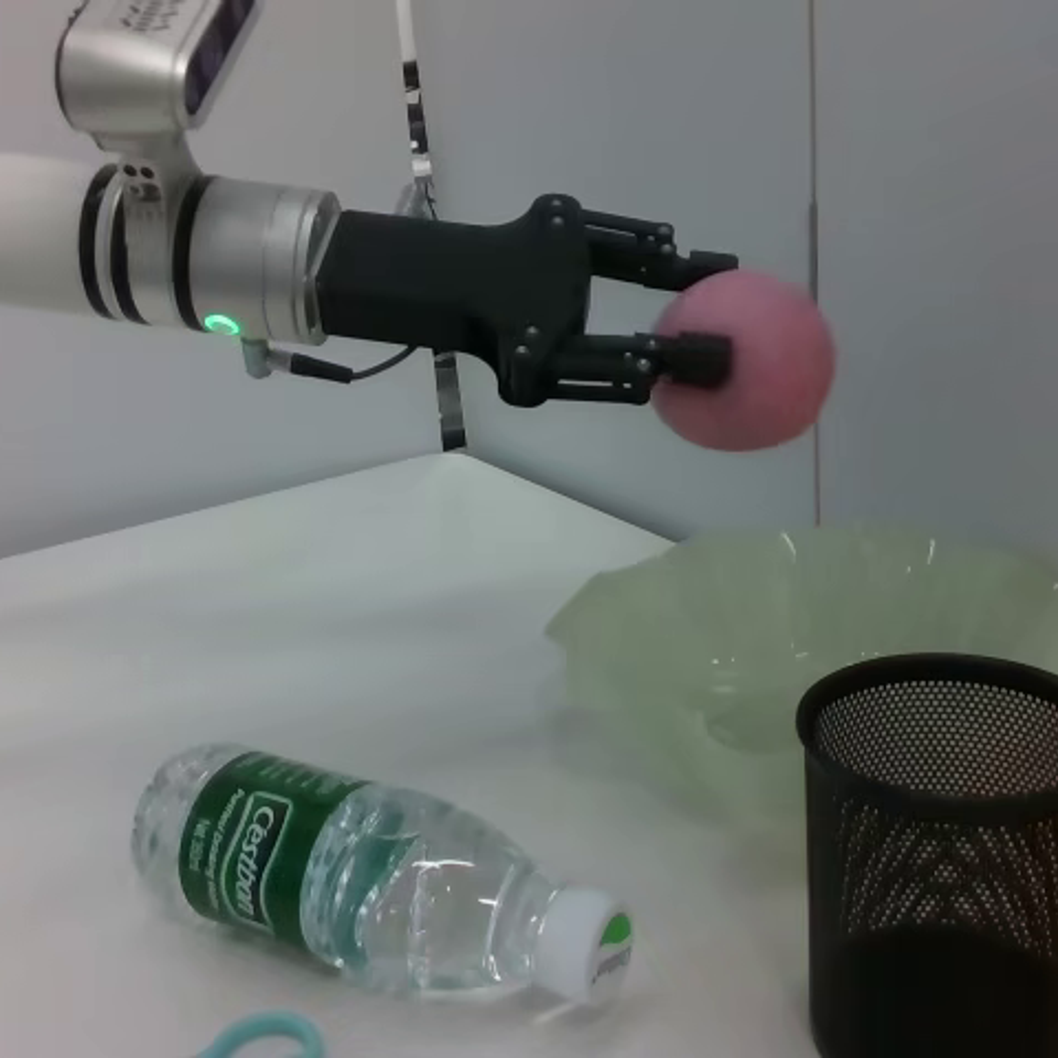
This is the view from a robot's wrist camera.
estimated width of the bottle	0.06m
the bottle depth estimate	0.42m
